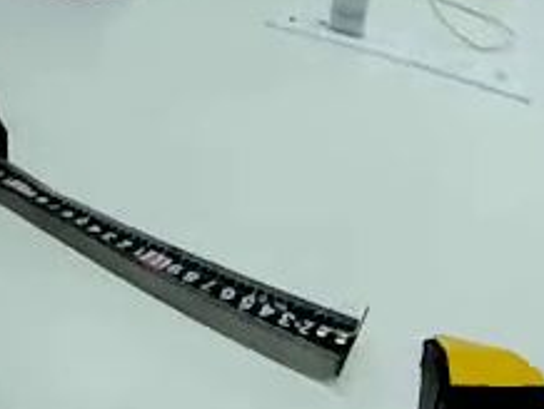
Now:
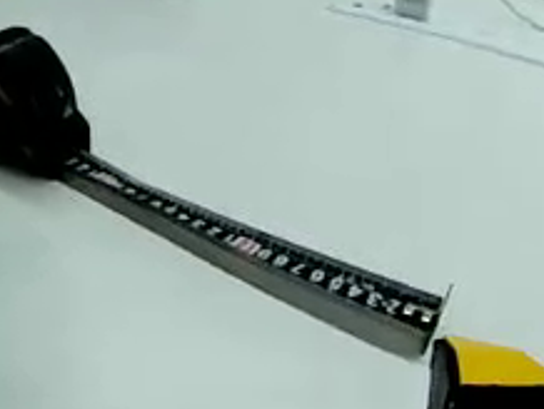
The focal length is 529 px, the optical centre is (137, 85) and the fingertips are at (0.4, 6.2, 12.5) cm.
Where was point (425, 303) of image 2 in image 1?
[340, 325]
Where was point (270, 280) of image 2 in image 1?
[180, 296]
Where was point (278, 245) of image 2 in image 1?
[189, 261]
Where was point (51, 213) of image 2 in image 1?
out of view
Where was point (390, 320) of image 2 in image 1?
[302, 341]
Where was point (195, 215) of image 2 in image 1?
[107, 227]
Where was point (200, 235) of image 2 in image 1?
[111, 248]
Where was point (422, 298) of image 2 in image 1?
[337, 320]
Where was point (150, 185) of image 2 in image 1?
[63, 195]
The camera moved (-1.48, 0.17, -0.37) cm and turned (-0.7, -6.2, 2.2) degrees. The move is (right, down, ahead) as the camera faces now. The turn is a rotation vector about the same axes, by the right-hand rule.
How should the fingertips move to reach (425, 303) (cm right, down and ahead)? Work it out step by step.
In image 1: (340, 325)
Lens distortion: too large to triangulate
Depth ≈ 19.2 cm
Right of the camera ≈ 12.6 cm
Down from the camera ≈ 9.5 cm
From the fingertips = (right, down, depth) - fingertips = (12.6, 9.5, 19.2) - (0.4, 6.2, 12.5) = (12.2, 3.3, 6.7) cm
Between the fingers? no
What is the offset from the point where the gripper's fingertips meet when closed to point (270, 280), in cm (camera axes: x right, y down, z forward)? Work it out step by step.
In image 1: (180, 296)
Lens distortion: too large to triangulate
Depth ≈ 23.1 cm
Right of the camera ≈ 6.3 cm
Down from the camera ≈ 9.2 cm
From the fingertips = (right, down, depth) - fingertips = (6.3, 9.2, 23.1) - (0.4, 6.2, 12.5) = (5.9, 3.0, 10.6) cm
Between the fingers? no
